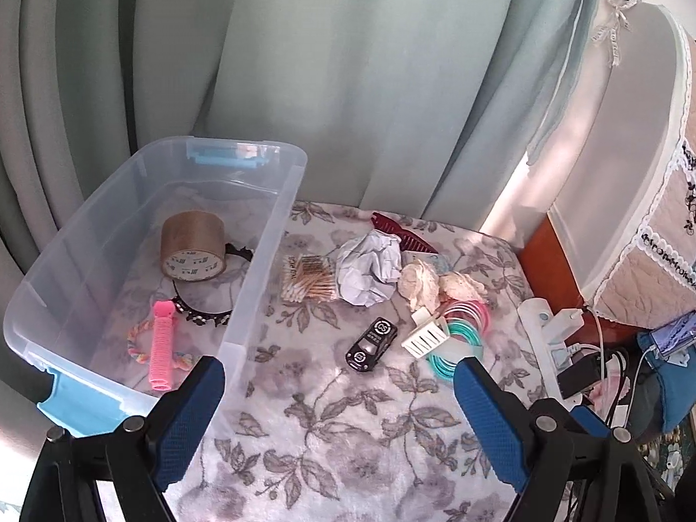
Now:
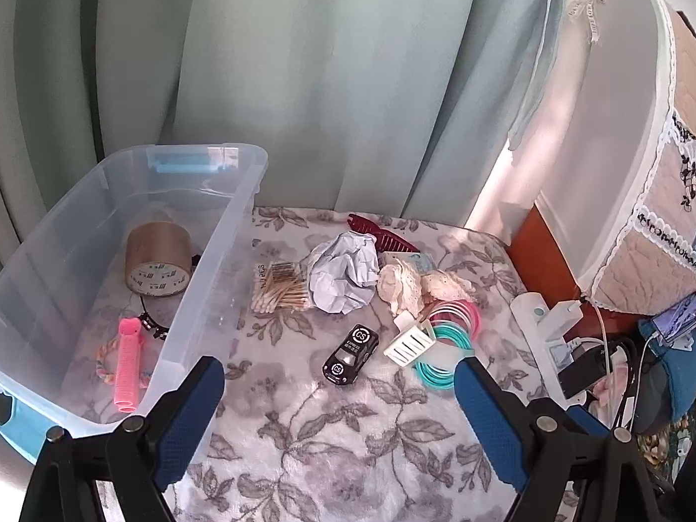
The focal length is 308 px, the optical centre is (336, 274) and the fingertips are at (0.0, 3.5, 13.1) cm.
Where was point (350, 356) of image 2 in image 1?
[372, 346]
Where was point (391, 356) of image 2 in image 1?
[408, 348]
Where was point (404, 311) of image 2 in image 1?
[421, 308]
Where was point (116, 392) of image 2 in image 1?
[150, 371]
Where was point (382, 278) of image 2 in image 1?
[403, 276]
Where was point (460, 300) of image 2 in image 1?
[473, 301]
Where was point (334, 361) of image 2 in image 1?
[357, 350]
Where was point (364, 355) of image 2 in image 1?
[384, 346]
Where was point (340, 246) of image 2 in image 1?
[367, 244]
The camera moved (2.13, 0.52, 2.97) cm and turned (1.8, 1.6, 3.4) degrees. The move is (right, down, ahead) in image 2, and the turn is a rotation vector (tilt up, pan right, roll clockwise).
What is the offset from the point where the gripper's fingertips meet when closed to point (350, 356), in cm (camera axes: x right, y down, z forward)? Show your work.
Match in image 1: (372, 346)
Lens distortion: small
Corrected for the turn = (372, 346) rotated by (-1.8, -1.6, -3.4) degrees = (368, 354)
Parallax in x = 368 - 350 = 18 px
Pixels from centre = 368 - 336 = 32 px
Depth = (focal length * move right - pixels from centre * move ahead) / parallax = (308 * 2.13 - 32 * 2.97) / 18 = (656.04 - 95.04) / 18 = 561 / 18 = 31.2 cm
Right of the camera ≈ 1.5 cm
Down from the camera ≈ 8.6 cm
Offset = (right, down, depth) - fingertips = (1.5, 8.6, 31.2) - (0.0, 3.5, 13.1) = (1.5, 5.1, 18.1) cm
Between the fingers? no
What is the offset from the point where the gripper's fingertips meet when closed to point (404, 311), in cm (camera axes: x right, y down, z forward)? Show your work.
Match in image 1: (421, 308)
Lens distortion: too large to triangulate
Depth by eye ≈ 34.5 cm
Right of the camera ≈ 7.7 cm
Down from the camera ≈ 4.3 cm
Offset = (right, down, depth) - fingertips = (7.7, 4.3, 34.5) - (0.0, 3.5, 13.1) = (7.7, 0.8, 21.4) cm
Between the fingers? no
